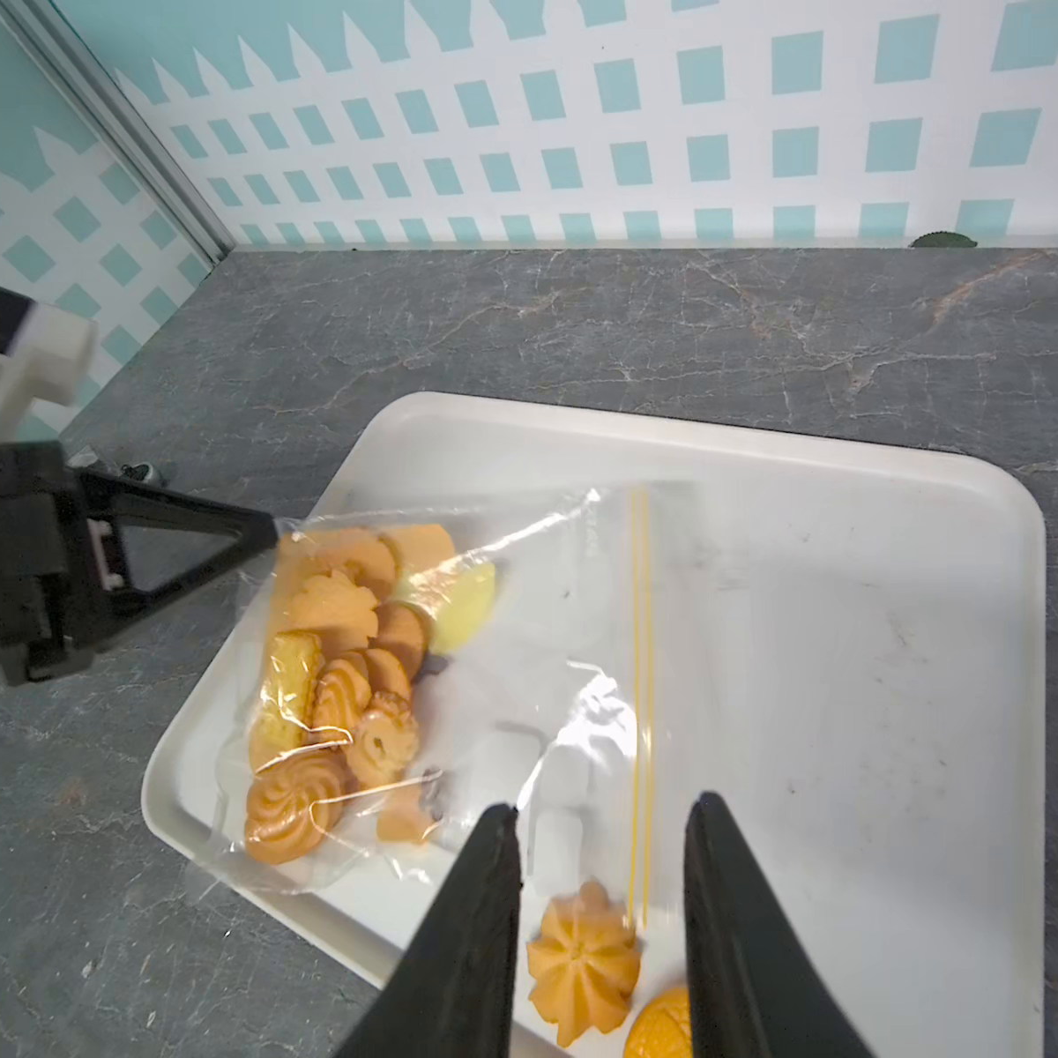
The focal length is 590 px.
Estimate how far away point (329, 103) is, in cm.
51.8
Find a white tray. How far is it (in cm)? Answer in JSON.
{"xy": [862, 641], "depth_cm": 25.8}
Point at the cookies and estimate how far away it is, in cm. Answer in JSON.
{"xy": [338, 659], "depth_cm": 27.9}
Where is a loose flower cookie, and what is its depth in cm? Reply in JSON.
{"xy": [581, 963], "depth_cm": 21.2}
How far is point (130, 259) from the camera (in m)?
0.64
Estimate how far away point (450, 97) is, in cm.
47.4
